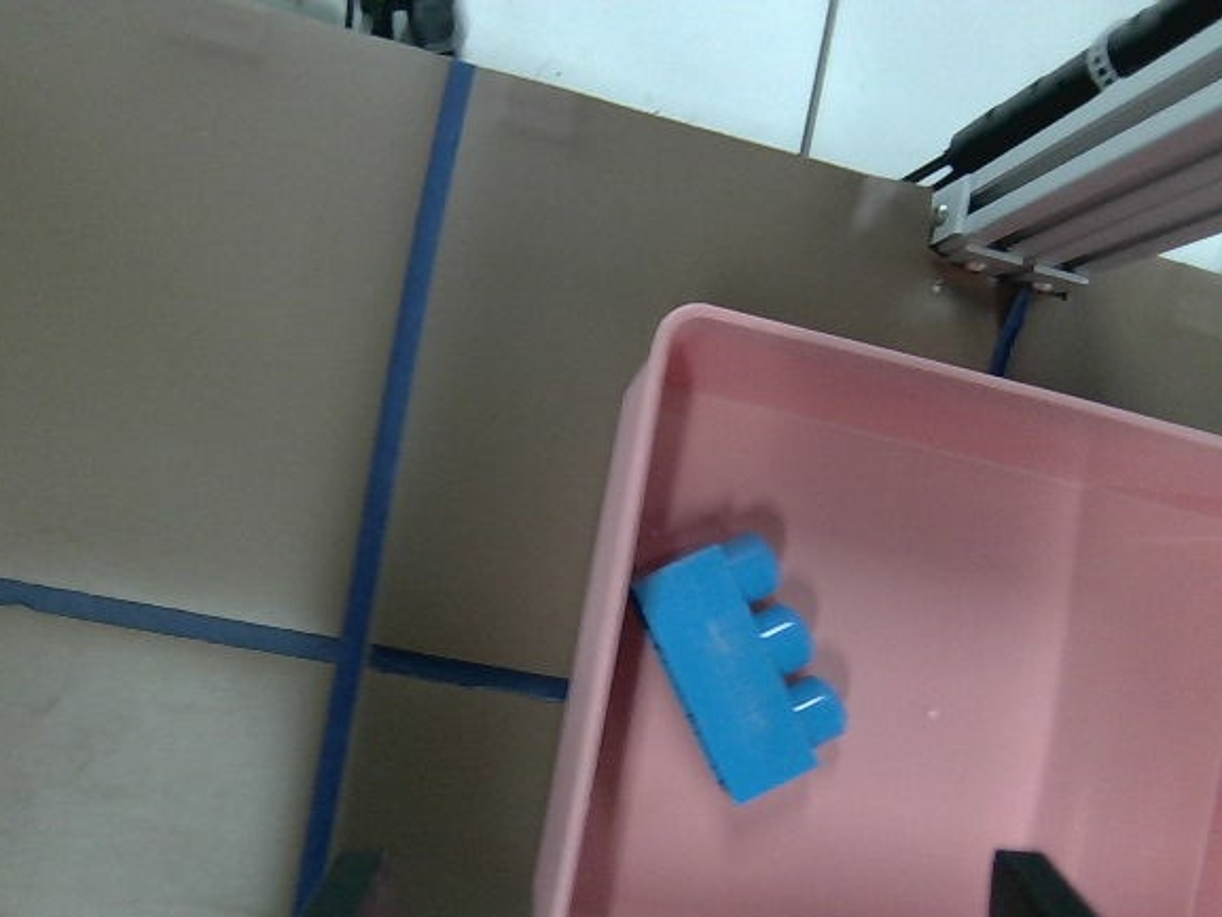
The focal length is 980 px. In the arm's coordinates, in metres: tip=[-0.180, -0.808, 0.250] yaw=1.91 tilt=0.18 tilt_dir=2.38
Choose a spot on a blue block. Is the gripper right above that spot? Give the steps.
Blue block: at (729, 655)
Where the gripper would land: (584, 687)
Gap right in the image: about 0.065 m
Gap up in the image: about -0.004 m
Image right, in the arm's axes = (cos(yaw), sin(yaw)) = (cos(1.91), sin(1.91)) = (-0.333, 0.943)
Image up, in the arm's axes = (-sin(yaw), cos(yaw)) = (-0.943, -0.333)
Move = gap right * image right + gap up * image up = 0.065 * (-0.333, 0.943) + (-0.004) * (-0.943, -0.333) = (-0.018, 0.063) m
Target = tip + move = (-0.180, -0.808) + (-0.018, 0.063) = (-0.198, -0.745) m
Distance to move = sqrt((-0.018)^2 + 0.063^2) = 0.066 m
Lined up (within 0.02 m)? 0.066 >= 0.02, so no
